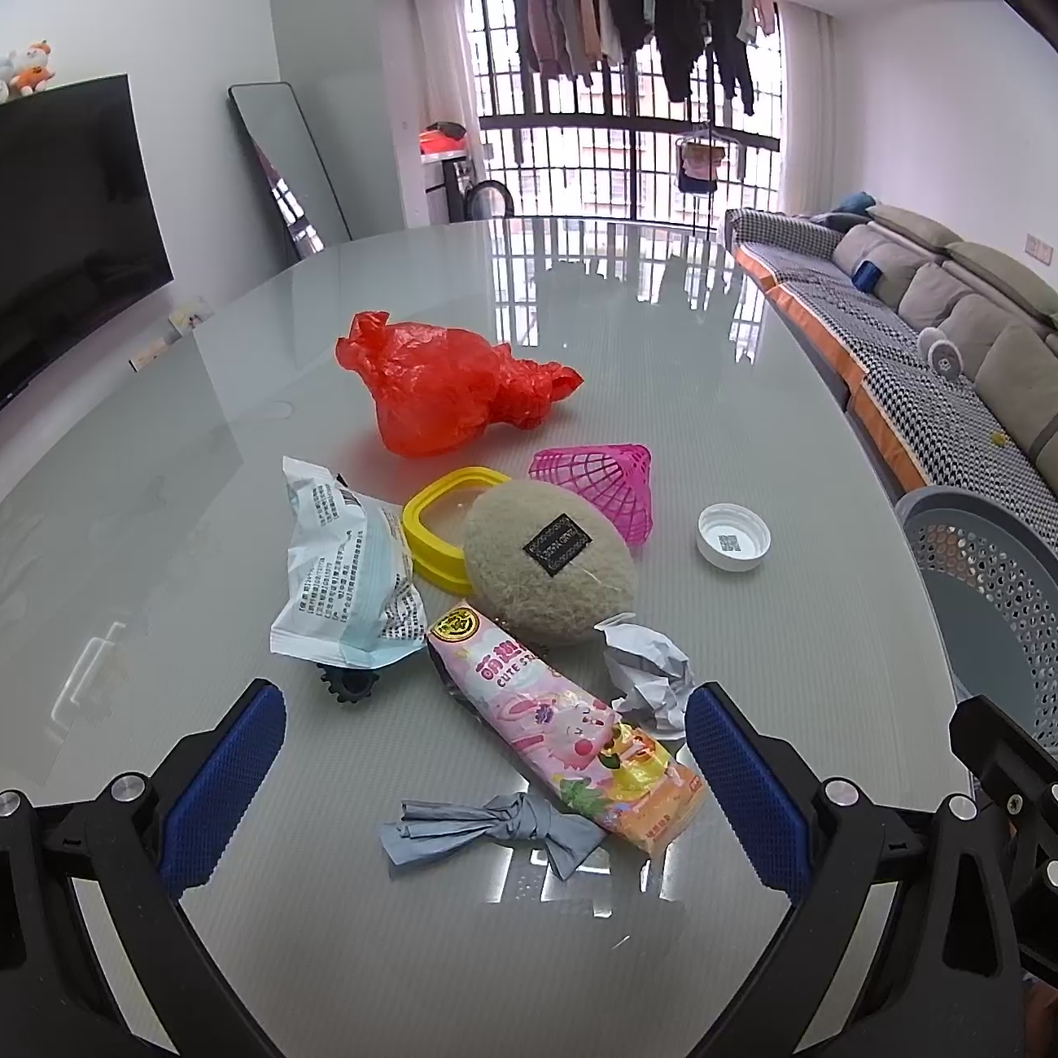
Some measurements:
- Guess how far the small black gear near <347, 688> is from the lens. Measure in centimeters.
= 18.9
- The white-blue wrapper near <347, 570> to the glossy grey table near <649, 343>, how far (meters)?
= 0.362
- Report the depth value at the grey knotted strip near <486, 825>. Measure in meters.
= 0.147
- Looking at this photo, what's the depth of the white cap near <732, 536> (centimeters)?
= 24.1
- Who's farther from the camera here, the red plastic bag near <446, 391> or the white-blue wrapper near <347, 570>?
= red plastic bag
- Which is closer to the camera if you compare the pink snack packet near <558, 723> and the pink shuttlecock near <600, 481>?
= pink snack packet
